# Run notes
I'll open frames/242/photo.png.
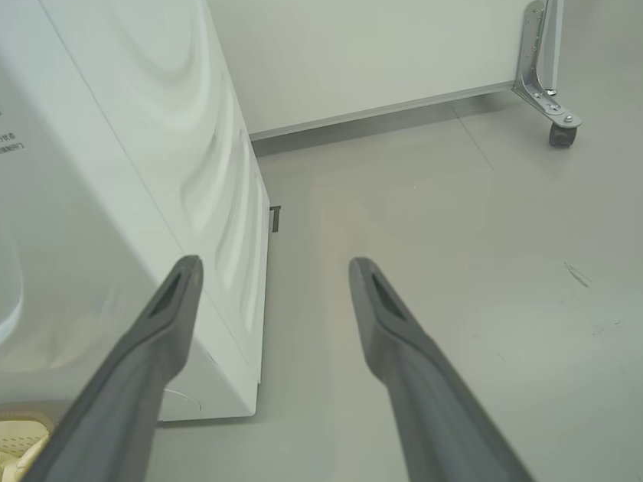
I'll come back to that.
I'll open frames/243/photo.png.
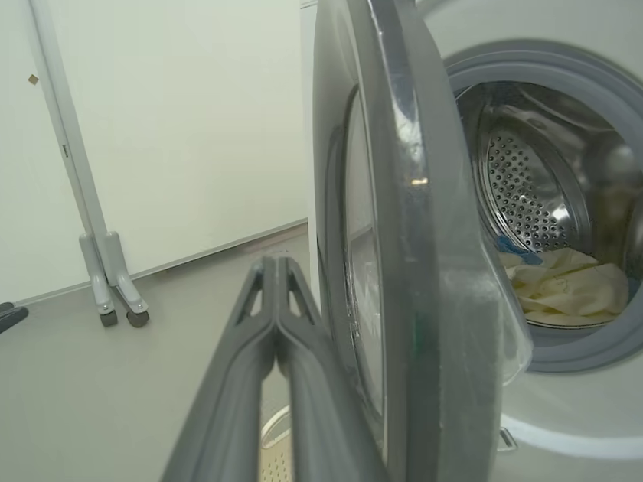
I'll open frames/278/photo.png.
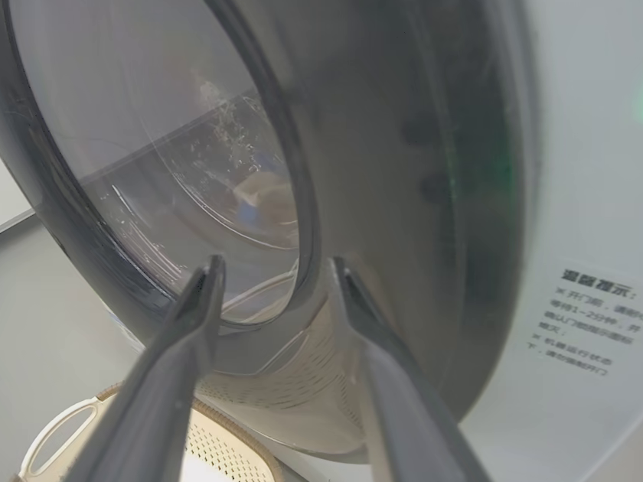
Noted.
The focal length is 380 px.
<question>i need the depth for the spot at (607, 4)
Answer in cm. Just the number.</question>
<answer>8.8</answer>
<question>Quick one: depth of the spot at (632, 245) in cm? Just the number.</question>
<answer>11.6</answer>
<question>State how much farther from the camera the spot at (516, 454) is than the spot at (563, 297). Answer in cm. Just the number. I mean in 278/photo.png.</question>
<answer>6.2</answer>
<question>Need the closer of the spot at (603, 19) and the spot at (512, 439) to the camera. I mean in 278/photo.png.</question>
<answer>spot at (603, 19)</answer>
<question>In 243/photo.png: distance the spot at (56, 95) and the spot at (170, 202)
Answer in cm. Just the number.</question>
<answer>37.1</answer>
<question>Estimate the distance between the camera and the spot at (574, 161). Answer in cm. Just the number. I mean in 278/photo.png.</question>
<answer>11.1</answer>
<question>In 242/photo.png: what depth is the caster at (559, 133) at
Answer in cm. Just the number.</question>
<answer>74.3</answer>
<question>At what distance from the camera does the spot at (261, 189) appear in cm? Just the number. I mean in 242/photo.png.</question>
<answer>67.1</answer>
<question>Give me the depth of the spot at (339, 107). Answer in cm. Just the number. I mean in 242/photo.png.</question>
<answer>78.1</answer>
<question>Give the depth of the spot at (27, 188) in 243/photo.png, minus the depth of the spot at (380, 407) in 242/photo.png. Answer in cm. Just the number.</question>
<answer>34.5</answer>
